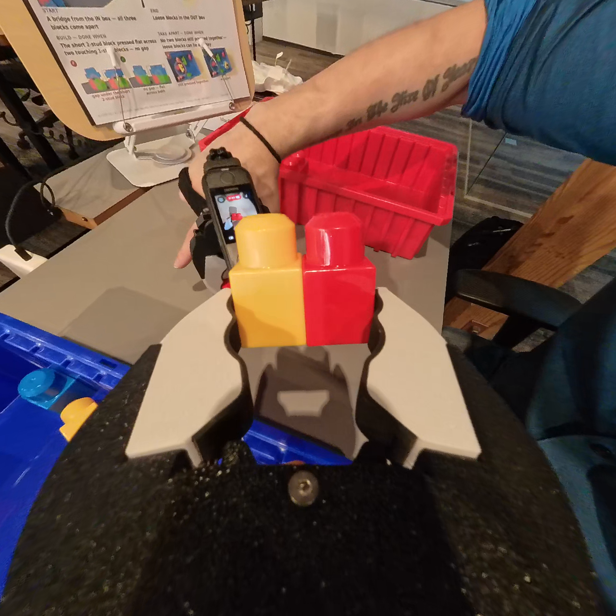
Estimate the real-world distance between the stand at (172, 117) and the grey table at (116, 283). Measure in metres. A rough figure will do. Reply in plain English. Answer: 0.29 m
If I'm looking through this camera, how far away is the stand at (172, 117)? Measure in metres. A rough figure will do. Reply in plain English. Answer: It's about 0.43 m away.
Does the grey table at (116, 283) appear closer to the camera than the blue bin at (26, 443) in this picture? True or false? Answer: False
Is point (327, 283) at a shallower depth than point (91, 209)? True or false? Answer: True
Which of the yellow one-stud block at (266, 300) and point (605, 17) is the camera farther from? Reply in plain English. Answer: Point (605, 17), by depth.
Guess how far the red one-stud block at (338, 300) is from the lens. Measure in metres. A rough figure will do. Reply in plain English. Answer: I'd say 0.11 m.
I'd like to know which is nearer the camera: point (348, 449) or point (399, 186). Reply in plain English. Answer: Point (348, 449) is closest.
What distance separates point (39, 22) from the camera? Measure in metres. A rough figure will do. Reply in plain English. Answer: Maybe 0.32 m.
